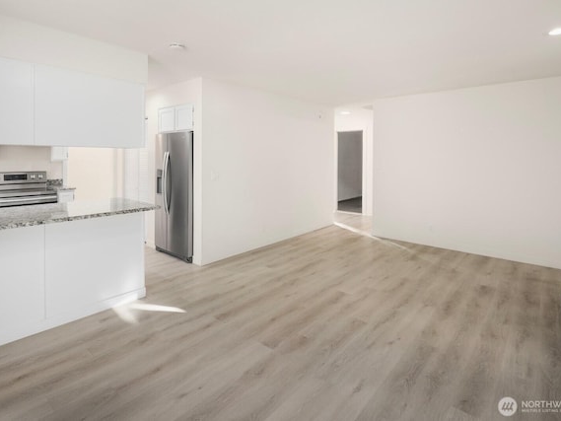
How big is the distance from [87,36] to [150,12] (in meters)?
0.95

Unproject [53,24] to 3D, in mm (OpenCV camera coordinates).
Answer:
(-1956, -1607, 2909)

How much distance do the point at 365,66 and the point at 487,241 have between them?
130 inches

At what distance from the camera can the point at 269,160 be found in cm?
575

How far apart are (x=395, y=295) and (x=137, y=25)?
3.62m

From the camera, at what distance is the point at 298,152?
6402mm

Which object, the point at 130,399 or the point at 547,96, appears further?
the point at 547,96

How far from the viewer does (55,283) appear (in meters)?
2.89

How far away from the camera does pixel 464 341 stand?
2.78 metres

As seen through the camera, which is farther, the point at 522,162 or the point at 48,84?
the point at 522,162

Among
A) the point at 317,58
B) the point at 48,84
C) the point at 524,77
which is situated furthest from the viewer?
the point at 524,77

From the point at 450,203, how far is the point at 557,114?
1798 millimetres

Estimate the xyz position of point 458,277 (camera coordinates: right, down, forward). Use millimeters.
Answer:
(2240, 842, 4332)

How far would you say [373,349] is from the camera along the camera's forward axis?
266cm

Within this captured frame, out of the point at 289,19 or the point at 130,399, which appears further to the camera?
the point at 289,19

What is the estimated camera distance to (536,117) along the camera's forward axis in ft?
15.6

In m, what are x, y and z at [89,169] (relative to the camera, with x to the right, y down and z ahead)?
(-3.31, -0.72, 5.85)

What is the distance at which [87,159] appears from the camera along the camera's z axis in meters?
5.81

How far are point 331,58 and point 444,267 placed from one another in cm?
312

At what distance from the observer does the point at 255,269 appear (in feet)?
14.9

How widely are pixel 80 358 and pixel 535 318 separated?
3.90 m

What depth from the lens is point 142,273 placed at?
3532mm

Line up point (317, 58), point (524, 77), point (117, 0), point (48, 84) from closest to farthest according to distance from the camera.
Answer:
point (117, 0), point (48, 84), point (317, 58), point (524, 77)
